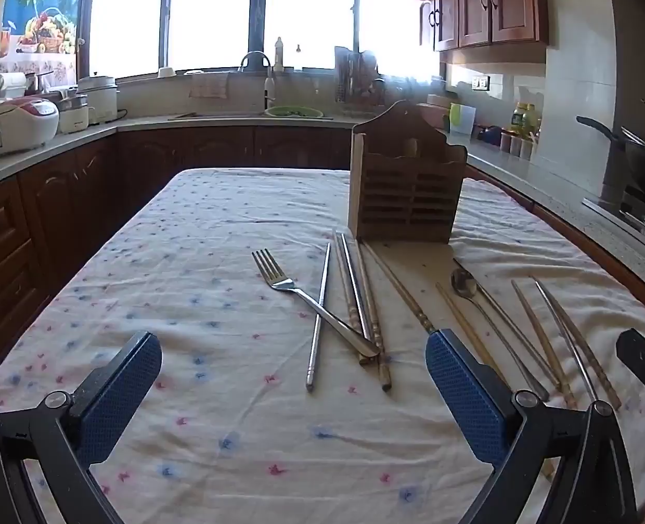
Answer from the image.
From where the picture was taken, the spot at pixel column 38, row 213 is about 0.764 meters away.
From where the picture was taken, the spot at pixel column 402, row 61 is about 1.831 meters away.
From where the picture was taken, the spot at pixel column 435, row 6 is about 1.326 meters away.
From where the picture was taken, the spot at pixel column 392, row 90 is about 1.644 meters away.
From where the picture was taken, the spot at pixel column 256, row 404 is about 0.192 meters away.
